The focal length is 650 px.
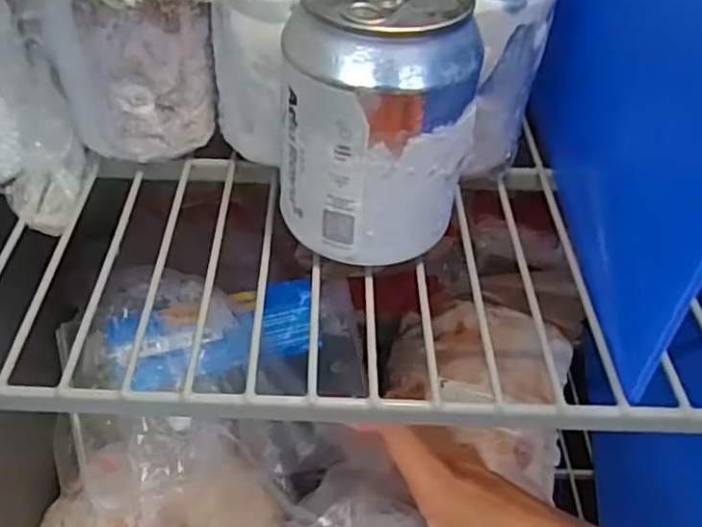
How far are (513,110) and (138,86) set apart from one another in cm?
15.1

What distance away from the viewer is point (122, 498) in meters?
0.382

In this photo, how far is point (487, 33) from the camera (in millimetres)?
242

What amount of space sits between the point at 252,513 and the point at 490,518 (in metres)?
0.161

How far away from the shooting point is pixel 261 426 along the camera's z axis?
400 mm

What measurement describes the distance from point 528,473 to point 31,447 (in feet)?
1.124

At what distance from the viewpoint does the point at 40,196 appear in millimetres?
273

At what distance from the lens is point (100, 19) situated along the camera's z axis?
23.9cm

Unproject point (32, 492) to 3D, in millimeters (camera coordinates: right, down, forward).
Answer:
(-220, 158, 428)

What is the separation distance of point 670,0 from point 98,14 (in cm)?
20.9

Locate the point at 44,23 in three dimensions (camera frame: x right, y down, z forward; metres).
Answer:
(-0.116, -0.090, 0.247)

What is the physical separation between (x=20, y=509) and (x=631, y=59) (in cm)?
44.2

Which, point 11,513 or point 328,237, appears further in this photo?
point 11,513

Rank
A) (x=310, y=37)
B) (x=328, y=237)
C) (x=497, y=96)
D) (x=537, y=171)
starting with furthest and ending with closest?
1. (x=537, y=171)
2. (x=497, y=96)
3. (x=328, y=237)
4. (x=310, y=37)

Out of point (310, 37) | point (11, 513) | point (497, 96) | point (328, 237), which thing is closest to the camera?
point (310, 37)

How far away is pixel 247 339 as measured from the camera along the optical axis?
444 mm

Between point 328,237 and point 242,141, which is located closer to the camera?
point 328,237

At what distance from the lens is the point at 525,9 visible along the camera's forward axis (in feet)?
0.791

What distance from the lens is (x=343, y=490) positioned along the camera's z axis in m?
0.407

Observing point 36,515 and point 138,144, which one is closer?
point 138,144

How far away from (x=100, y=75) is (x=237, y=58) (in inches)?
2.11

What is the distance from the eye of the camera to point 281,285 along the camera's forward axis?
45.1cm

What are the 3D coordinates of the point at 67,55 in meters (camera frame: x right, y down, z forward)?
(-0.111, -0.081, 0.255)
